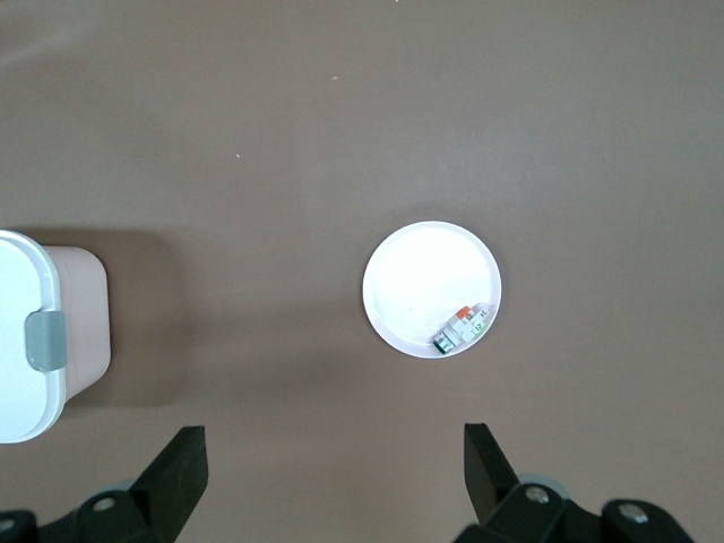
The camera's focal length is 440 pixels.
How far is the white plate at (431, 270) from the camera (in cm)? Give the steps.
True size: about 18.4 cm
Opposite edges: (363, 290), (500, 290)
Apparent size = 500 - 363 = 137 px
Distance from the camera = focal length * true size / apparent size = 440 * 18.4 / 137 = 59.1 cm
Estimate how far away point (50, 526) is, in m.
0.104
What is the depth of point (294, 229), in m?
0.603
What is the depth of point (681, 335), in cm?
59.5
